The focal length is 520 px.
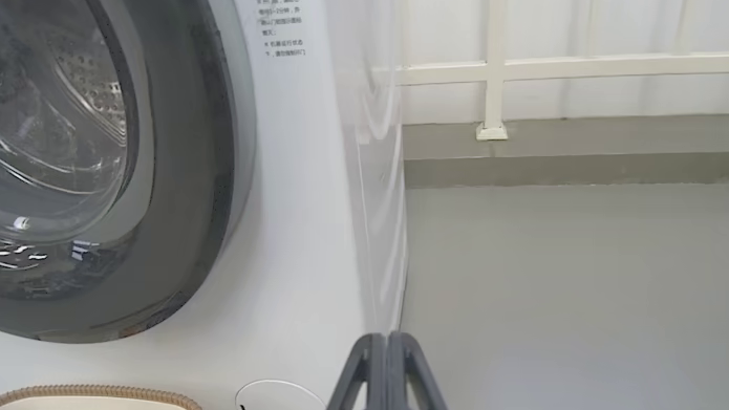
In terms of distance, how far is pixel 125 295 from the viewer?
424 millimetres

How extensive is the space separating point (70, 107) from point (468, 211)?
0.760 meters

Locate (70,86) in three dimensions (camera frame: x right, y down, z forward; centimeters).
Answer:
(-24.5, -9.9, 44.0)

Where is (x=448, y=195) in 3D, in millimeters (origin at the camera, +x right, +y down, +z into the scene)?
(180, -20, 1115)

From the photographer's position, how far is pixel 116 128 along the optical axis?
443mm

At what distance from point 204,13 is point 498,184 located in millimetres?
911

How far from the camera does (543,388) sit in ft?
2.034

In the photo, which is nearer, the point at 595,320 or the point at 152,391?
the point at 152,391

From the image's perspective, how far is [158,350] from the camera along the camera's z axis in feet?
1.689

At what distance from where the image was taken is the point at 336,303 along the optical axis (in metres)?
0.449

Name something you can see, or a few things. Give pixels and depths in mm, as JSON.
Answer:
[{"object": "white railing", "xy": [643, 66], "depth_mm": 1084}]

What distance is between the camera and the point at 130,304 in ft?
1.400

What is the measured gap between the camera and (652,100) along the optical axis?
1227mm

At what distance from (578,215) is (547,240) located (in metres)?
0.117

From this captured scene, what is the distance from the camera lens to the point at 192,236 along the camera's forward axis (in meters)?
0.379

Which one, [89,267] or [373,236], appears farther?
[373,236]

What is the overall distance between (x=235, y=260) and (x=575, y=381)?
0.451 meters

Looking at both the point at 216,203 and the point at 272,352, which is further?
the point at 272,352
